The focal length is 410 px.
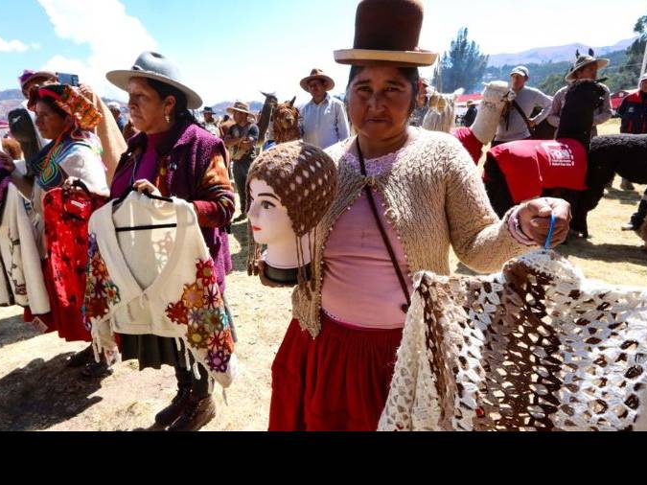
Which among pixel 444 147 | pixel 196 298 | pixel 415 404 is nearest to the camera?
pixel 415 404

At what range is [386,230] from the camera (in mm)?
1379

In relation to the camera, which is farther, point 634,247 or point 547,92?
point 547,92

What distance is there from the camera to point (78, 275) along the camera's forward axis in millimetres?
2648

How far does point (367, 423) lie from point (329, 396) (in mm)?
163

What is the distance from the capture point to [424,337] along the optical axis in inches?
39.9

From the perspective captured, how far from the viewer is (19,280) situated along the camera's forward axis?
2.82 meters

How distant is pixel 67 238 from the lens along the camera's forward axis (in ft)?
8.22

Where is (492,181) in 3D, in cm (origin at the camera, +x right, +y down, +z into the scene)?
(185, -67, 458)

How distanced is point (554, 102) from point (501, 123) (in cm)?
69

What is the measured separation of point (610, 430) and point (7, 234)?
3.43m

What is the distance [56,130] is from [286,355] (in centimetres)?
214

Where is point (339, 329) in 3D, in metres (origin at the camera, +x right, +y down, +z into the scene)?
(0.06, 0.32, 1.52)

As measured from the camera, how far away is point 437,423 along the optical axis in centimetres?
101

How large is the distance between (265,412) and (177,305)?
1.30 meters

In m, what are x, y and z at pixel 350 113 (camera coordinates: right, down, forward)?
(0.09, -0.46, 1.47)

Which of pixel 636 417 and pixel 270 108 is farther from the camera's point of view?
pixel 270 108

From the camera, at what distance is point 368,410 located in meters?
1.46

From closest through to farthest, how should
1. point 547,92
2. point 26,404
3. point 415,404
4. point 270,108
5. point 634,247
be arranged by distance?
1. point 415,404
2. point 26,404
3. point 634,247
4. point 270,108
5. point 547,92

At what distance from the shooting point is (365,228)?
1.40m

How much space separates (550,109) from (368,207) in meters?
5.53

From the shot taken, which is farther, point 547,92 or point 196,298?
point 547,92

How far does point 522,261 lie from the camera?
0.93 metres
